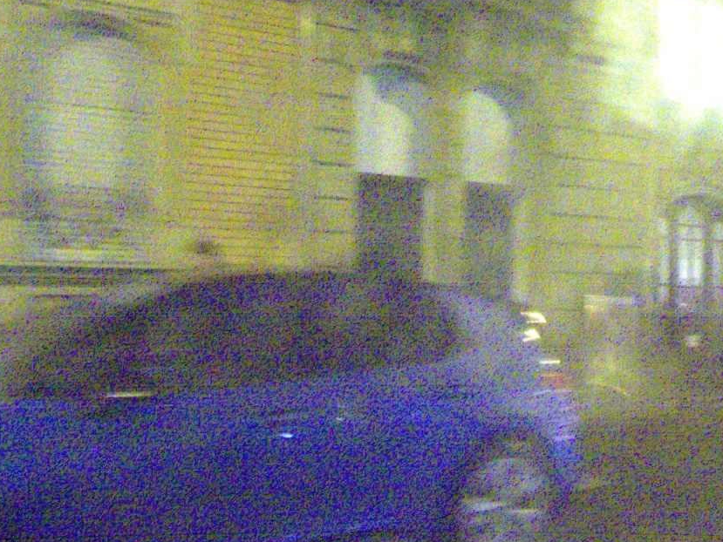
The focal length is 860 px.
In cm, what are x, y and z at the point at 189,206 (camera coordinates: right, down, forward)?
(-148, -53, 766)

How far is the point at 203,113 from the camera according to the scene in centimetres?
775

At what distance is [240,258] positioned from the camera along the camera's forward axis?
7870mm

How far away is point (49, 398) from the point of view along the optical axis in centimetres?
349

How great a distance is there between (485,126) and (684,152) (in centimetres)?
296

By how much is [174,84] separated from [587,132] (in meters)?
4.64

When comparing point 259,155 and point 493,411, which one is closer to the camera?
point 493,411

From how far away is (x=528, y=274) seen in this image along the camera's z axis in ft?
31.1

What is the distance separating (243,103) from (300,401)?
4554 millimetres

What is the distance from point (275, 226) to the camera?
26.2 ft

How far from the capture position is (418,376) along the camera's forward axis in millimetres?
4280

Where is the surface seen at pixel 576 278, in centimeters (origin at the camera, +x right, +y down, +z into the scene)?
(243, 8, 957)

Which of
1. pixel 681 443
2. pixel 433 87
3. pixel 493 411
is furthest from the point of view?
pixel 433 87

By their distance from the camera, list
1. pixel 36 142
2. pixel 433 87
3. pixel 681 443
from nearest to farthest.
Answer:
pixel 36 142 → pixel 681 443 → pixel 433 87

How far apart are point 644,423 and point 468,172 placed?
10.8 feet

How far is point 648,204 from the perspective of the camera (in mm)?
10190

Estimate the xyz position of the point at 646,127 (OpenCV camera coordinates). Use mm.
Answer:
(3409, -1645, 10048)

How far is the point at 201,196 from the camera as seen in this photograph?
7715 millimetres

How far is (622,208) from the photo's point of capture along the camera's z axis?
9861mm

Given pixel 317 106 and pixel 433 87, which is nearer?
pixel 317 106

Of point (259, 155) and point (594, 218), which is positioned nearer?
point (259, 155)

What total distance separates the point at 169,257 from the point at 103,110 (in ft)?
4.41

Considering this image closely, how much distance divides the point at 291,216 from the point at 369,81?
1.65m
